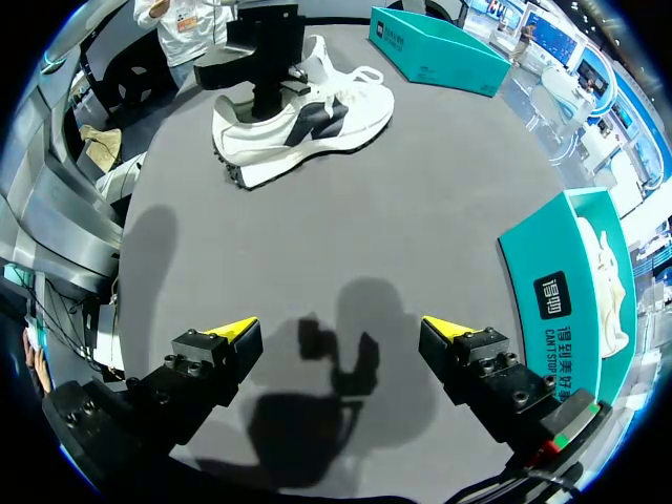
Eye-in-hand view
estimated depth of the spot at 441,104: 15.3 inches.
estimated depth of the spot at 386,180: 11.8 inches.
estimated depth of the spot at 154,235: 10.0 inches.
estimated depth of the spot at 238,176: 10.7 inches.
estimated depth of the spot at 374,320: 9.2 inches.
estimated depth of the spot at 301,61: 8.0 inches.
